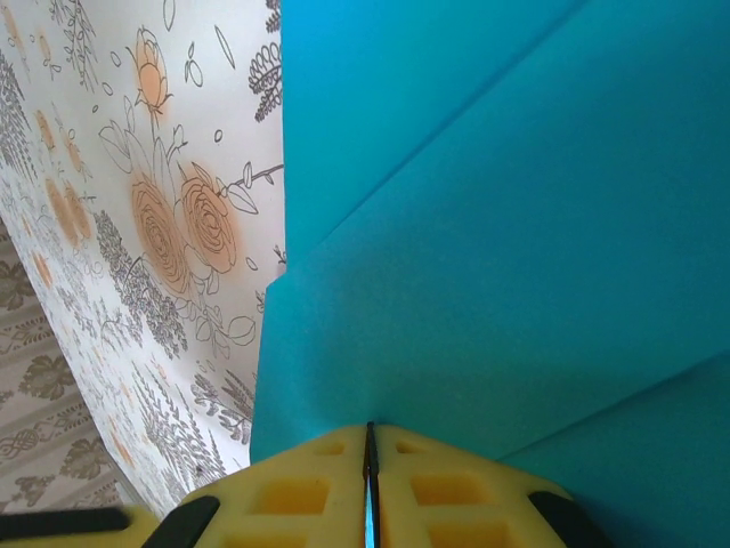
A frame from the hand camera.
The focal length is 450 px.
distance from camera to the point at <434, 224> - 2.5 inches
depth to the point at <329, 54> - 2.6 inches
depth to the point at <510, 392> - 2.5 inches
point-to-point distance the point at <434, 224>–the point at <114, 200> - 6.0 inches
farther one between the point at <310, 311> and the point at <399, 230> - the point at <310, 311>
